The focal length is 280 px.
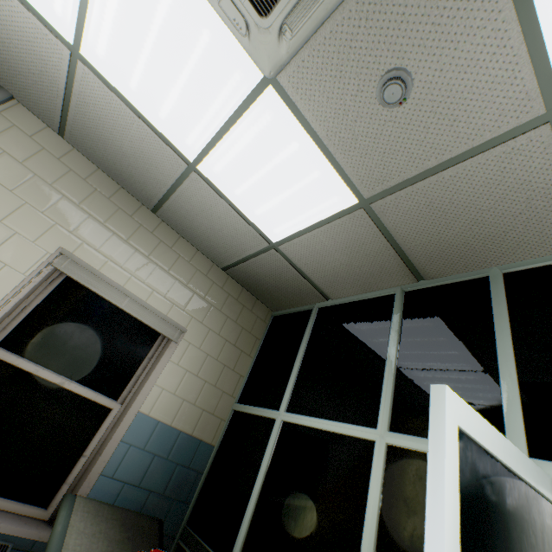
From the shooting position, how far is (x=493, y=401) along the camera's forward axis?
156 cm

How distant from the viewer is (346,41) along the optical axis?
1343 mm

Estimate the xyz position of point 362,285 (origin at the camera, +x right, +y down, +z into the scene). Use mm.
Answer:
(852, 96, 2711)

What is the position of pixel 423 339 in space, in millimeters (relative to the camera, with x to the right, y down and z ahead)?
(1106, 476, 2076)

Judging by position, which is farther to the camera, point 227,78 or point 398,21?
point 227,78

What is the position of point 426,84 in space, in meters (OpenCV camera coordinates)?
(0.74, -0.94, 1.36)

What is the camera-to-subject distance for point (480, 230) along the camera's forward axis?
1.85 metres

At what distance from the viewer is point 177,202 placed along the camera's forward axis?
272 centimetres

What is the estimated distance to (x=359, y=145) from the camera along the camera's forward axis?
170 cm

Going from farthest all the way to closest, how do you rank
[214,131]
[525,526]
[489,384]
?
[214,131]
[489,384]
[525,526]

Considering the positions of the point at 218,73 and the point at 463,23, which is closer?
the point at 463,23

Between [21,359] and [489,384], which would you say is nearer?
[489,384]

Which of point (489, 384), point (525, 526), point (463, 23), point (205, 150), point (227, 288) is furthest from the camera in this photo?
point (227, 288)

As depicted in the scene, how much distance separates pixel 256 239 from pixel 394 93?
1662mm

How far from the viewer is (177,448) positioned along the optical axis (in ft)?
8.72

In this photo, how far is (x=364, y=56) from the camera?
53.6 inches

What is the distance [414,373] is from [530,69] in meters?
1.76

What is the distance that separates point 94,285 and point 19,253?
1.88 feet

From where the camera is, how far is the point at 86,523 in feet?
5.97

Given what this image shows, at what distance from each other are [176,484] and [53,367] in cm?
152

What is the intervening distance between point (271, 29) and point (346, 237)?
1.43 meters

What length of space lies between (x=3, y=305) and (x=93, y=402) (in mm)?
1045

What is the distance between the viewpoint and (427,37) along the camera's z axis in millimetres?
1234
